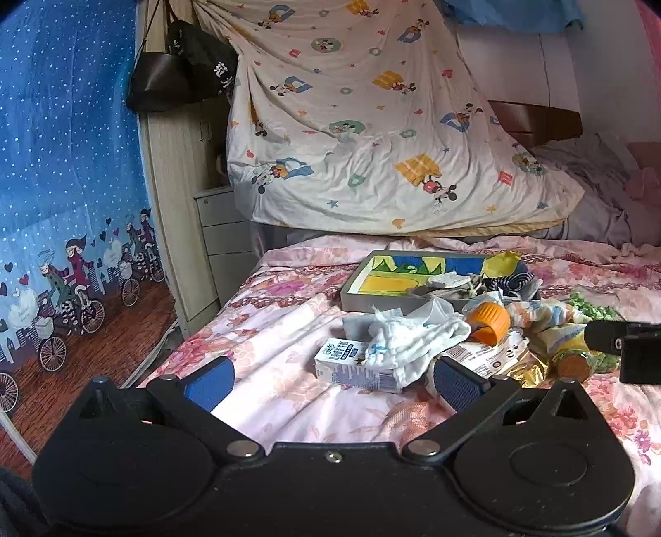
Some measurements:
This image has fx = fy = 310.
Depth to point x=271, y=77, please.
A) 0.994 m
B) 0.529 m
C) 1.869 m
A
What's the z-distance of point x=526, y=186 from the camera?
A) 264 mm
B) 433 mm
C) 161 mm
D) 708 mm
D
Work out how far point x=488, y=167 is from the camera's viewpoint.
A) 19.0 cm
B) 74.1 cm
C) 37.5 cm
B
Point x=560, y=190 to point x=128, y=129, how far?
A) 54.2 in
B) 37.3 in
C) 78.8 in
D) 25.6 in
A
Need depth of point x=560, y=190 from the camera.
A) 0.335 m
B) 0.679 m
B
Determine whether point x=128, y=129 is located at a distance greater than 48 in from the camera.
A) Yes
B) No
B
